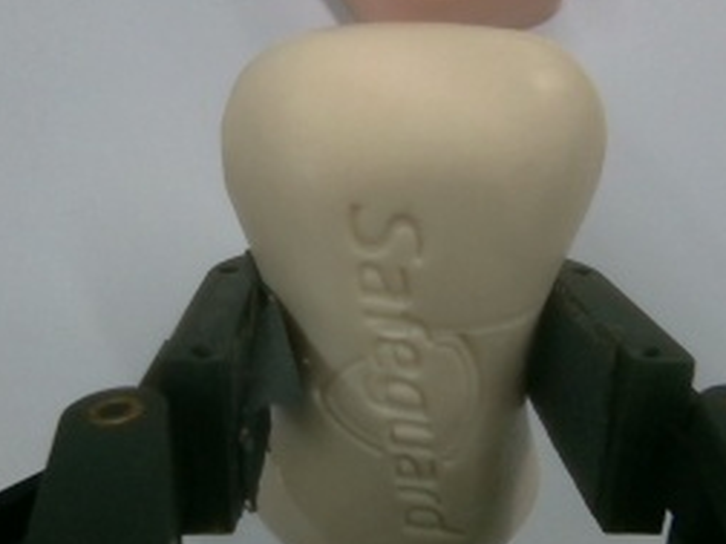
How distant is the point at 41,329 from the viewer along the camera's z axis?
0.628 ft

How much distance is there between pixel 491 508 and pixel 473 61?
6.4 cm

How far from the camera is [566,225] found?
83mm

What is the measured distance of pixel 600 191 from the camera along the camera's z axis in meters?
0.23

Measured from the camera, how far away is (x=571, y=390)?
0.08 m

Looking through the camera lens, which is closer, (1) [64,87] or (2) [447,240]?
(2) [447,240]

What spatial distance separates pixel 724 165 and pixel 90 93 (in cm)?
23.5

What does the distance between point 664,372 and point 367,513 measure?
1.84 inches

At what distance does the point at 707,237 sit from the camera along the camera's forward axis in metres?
0.22

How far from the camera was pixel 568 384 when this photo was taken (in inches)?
3.33

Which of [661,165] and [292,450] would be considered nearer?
[292,450]

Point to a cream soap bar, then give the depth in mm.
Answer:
[413, 272], 79 mm

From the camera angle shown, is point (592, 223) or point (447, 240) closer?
point (447, 240)

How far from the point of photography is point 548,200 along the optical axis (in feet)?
0.26

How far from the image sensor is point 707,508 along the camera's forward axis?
67 mm

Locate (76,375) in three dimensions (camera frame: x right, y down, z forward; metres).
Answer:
(-0.087, 0.031, 0.187)

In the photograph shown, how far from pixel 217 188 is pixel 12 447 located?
3.99 inches

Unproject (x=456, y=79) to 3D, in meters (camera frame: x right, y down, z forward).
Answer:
(0.011, -0.023, 0.074)
